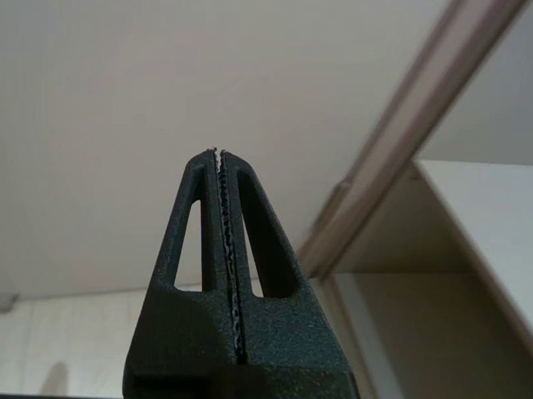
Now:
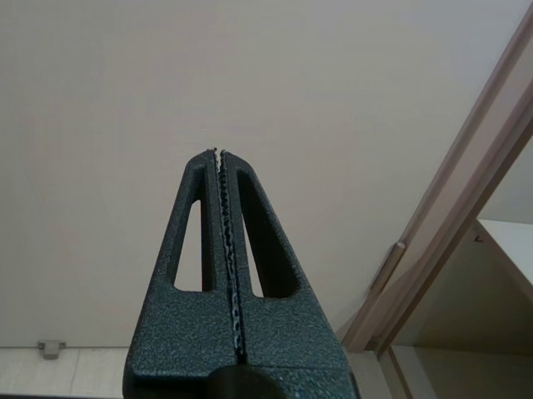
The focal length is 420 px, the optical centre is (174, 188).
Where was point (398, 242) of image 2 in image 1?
[342, 183]
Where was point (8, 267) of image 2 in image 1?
out of view
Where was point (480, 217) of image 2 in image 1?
[416, 158]
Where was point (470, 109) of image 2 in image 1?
[418, 53]
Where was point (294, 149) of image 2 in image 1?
[241, 98]
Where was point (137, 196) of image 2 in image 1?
[78, 152]
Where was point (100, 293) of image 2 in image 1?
[48, 247]
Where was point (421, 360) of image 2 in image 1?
[358, 285]
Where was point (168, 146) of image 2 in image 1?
[107, 99]
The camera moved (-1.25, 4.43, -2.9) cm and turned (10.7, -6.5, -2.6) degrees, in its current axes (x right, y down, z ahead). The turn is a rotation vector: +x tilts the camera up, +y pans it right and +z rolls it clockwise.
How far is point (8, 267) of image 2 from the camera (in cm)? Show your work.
Same point in image 1: out of view, so can't triangulate
Depth by eye ≈ 72.0 cm
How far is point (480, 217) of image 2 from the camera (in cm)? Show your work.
Same point in image 1: (416, 158)
Lens distortion: too large to triangulate
Depth by eye ≈ 62.6 cm
